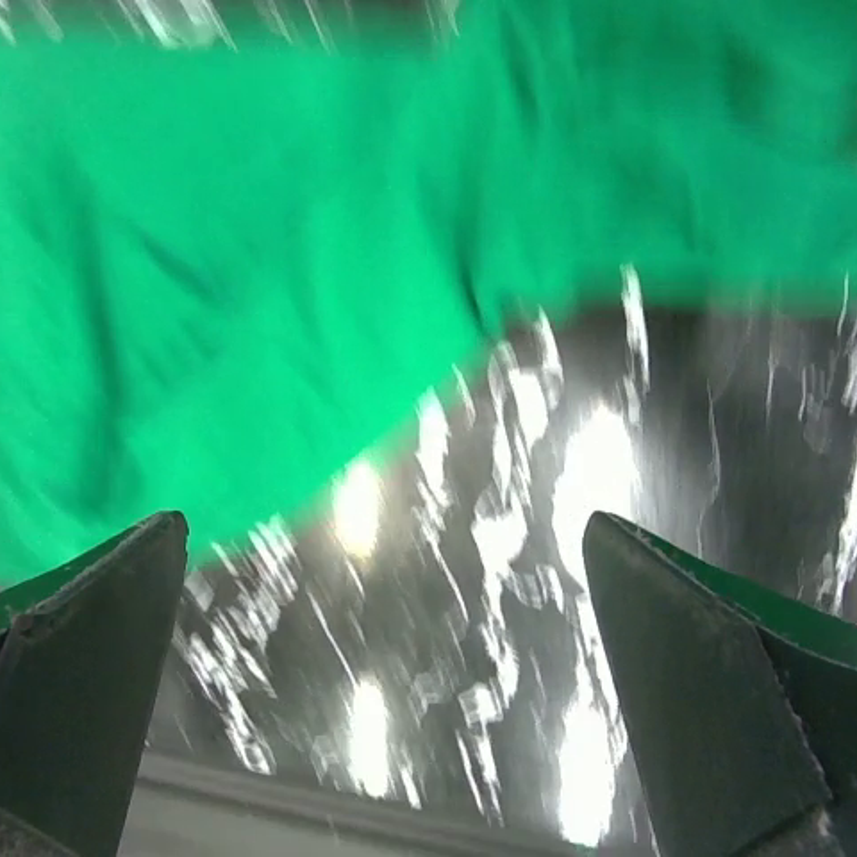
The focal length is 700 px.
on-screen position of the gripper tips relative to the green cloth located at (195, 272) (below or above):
below
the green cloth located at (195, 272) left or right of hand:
left
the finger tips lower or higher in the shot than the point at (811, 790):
higher
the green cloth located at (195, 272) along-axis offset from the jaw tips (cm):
22
